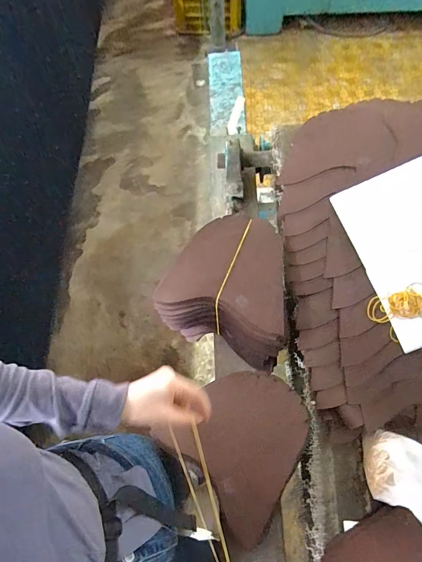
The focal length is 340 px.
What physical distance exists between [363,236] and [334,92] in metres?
1.68

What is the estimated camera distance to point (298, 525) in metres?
0.52

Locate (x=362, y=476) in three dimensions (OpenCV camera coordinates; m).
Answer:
(0.272, 0.351, 0.512)

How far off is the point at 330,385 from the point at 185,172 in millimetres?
1532

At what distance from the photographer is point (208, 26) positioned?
219.1 cm

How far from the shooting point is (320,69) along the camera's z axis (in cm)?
215.4

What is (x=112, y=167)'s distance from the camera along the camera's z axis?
76.97 inches

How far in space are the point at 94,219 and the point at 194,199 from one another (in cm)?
50.2

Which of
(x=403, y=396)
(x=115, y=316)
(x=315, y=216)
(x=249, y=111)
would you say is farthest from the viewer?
(x=249, y=111)

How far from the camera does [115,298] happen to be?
155.4 cm

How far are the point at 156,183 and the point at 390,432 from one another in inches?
66.20

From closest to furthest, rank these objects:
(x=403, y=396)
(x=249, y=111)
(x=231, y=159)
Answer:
(x=403, y=396), (x=231, y=159), (x=249, y=111)

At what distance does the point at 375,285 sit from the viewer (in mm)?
625

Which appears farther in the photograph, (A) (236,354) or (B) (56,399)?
(A) (236,354)

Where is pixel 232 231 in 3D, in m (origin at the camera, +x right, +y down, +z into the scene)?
(0.045, -0.078, 0.701)

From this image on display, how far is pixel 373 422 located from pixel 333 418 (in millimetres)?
74

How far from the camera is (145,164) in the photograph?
6.545 feet

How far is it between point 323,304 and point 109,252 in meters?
1.30

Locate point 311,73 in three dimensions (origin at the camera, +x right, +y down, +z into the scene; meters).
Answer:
(0.545, -1.016, 2.092)

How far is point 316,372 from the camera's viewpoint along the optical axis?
58.2 centimetres

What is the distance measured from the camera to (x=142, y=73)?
7.549 feet

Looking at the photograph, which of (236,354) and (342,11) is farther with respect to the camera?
(342,11)
